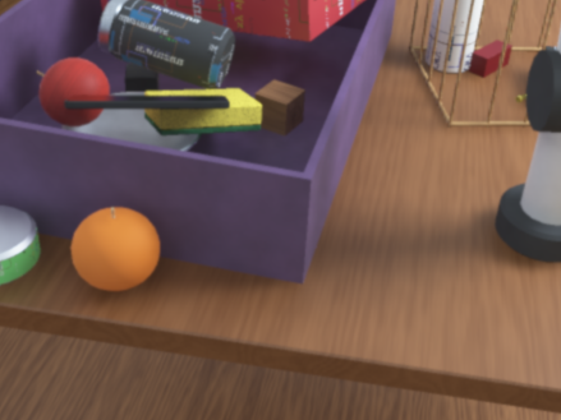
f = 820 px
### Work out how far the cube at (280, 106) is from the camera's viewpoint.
97.0 cm

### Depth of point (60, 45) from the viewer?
107.3 cm

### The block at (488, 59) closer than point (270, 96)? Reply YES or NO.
NO

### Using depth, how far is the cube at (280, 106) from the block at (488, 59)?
34.7 cm

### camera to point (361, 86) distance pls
96.3 cm

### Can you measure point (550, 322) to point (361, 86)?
36.4 cm

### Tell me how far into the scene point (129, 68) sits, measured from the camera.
102.7 cm

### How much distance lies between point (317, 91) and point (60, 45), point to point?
33.1 cm

